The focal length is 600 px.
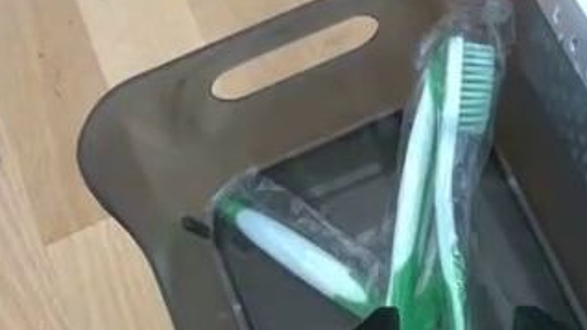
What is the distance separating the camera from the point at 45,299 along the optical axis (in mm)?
259

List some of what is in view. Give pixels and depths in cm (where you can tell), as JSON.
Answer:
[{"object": "grey see-through bin", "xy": [172, 96]}, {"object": "wrapped green toothbrush", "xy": [438, 209], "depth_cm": 19.3}]

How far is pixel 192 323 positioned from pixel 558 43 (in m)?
0.170

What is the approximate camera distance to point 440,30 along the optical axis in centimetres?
19.6

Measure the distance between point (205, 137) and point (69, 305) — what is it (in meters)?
0.100

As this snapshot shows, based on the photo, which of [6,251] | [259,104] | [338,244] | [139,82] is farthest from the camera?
[6,251]

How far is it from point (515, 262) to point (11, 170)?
21.6 cm

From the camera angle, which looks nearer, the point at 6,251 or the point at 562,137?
the point at 562,137

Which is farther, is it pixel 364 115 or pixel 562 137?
pixel 364 115

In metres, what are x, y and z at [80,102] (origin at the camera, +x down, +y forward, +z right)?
(-0.026, 0.285, -0.091)

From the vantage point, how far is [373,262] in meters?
0.228

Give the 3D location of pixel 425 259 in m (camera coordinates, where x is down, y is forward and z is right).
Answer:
(0.032, 0.196, 0.045)

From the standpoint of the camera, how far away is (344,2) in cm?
18.5

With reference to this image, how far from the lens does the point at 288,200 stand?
24.7 centimetres

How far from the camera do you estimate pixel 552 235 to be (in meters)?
0.220

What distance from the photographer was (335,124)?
241 mm

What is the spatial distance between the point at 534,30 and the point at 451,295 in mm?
87

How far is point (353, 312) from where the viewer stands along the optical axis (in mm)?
224
